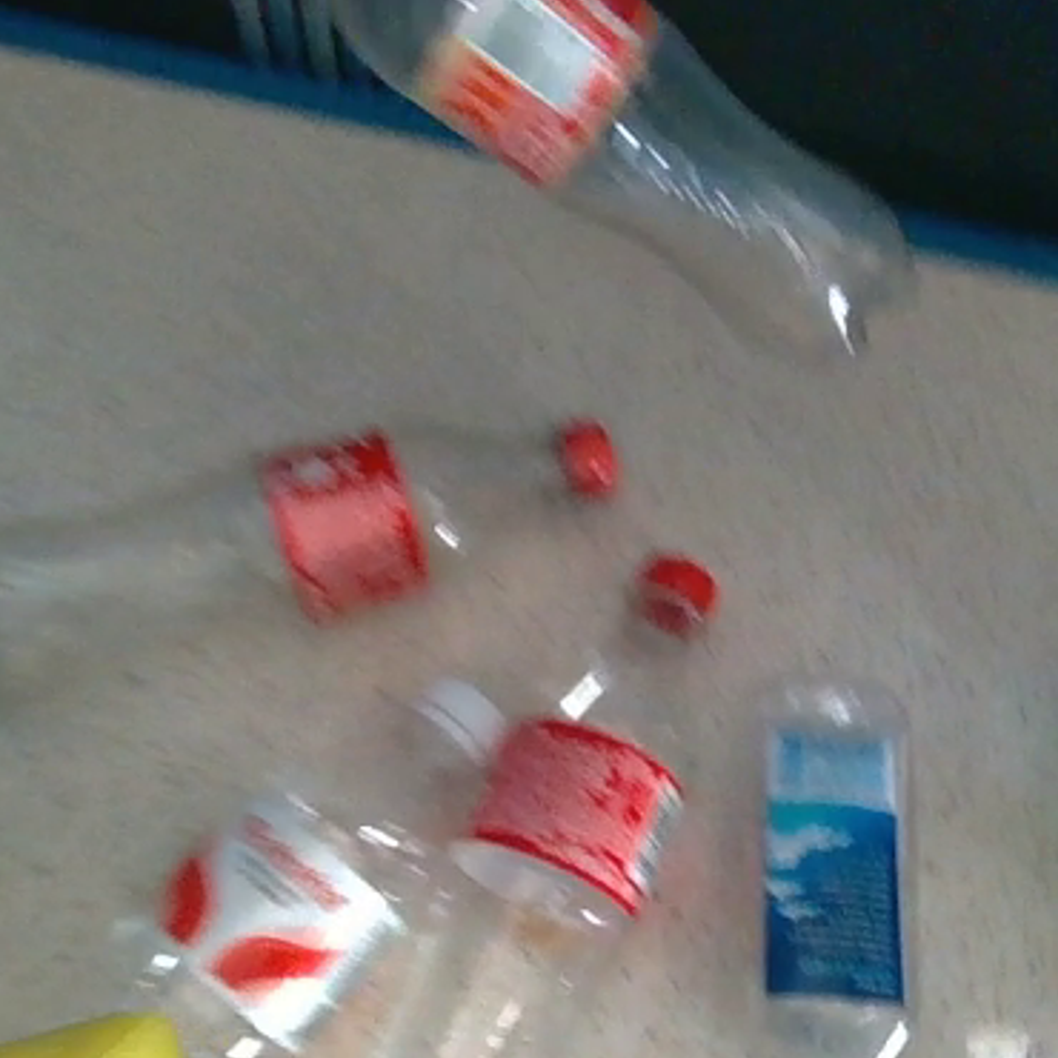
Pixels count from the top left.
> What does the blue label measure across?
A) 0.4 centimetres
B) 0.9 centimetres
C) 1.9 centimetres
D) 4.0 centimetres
D) 4.0 centimetres
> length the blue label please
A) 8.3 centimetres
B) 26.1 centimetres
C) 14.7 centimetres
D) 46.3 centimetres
A) 8.3 centimetres
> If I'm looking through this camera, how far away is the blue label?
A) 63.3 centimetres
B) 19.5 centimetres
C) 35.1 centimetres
C) 35.1 centimetres
